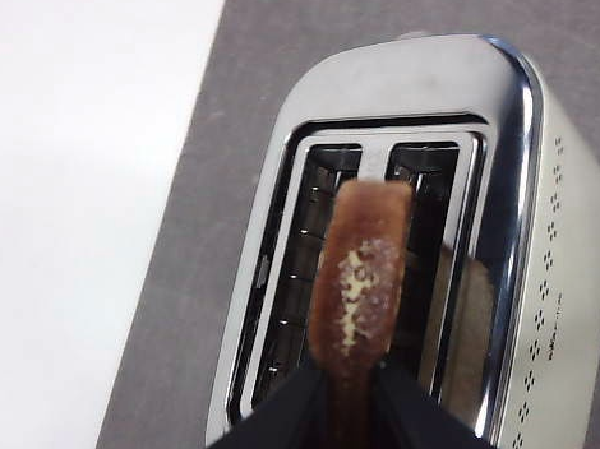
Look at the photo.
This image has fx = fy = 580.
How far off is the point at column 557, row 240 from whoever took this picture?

Roughly 26.3 centimeters.

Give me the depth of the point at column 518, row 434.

Looks like 24.5 centimeters.

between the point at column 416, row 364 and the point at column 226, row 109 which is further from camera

The point at column 226, row 109, by depth.

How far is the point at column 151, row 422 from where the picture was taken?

I'd estimate 61.7 centimeters.

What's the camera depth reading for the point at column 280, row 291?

It's roughly 31.4 centimeters from the lens.

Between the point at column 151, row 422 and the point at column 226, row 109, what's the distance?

About 35.0 centimeters.

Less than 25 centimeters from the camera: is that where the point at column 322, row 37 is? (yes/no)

no

